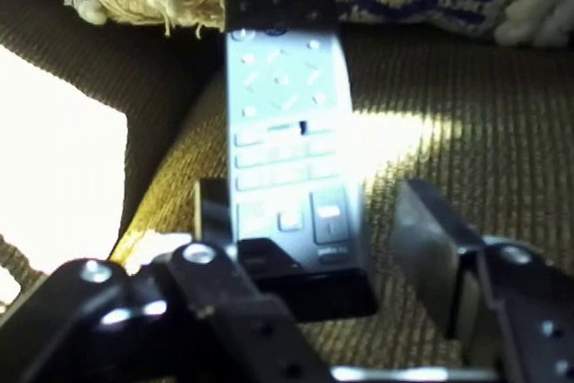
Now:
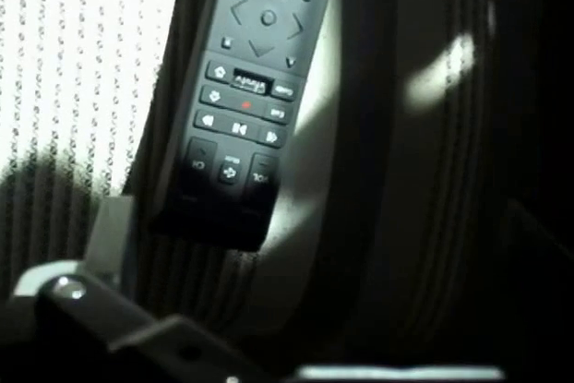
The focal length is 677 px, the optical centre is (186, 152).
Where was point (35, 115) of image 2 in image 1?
out of view
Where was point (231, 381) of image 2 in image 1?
on the gripper
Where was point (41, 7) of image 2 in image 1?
out of view
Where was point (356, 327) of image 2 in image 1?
out of view
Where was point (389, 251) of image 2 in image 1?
out of view
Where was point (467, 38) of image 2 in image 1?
out of view
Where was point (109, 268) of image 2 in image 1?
on the gripper
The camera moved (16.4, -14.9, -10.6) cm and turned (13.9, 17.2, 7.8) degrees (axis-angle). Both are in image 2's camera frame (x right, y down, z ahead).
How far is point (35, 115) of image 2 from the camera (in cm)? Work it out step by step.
Match in image 1: out of view, so can't triangulate
Estimated depth ~ 25.4 cm
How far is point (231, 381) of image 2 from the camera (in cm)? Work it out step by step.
Match in image 1: it moves with the camera, so can't triangulate
Estimated depth ~ 8.7 cm
